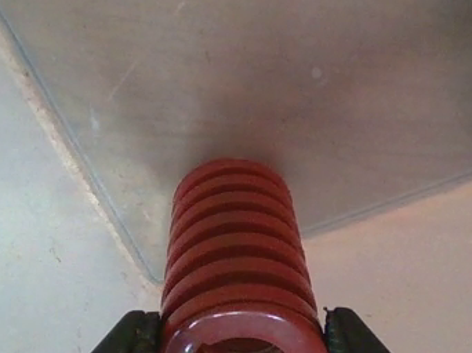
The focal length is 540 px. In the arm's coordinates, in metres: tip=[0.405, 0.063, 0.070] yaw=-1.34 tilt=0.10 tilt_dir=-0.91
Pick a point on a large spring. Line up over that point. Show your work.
Large spring: pixel (240, 277)
Going straight down, the gripper lands at: (243, 333)
Error right in the image ≈ 0.001 m
Error up in the image ≈ 0.011 m
Image right, in the arm's axes = (cos(yaw), sin(yaw)) = (cos(-1.34), sin(-1.34)) = (0.229, -0.973)
Image up, in the arm's axes = (-sin(yaw), cos(yaw)) = (0.973, 0.229)
Move = error right × image right + error up × image up = 0.001 × (0.229, -0.973) + 0.011 × (0.973, 0.229) = (0.011, 0.002) m
Goal = tip + move = (0.405, 0.063) + (0.011, 0.002) = (0.416, 0.065) m
Length of the move = √(0.011² + 0.002²) = 0.011 m
Lined up already (within 0.02 m)? 0.011 < 0.02, so yes
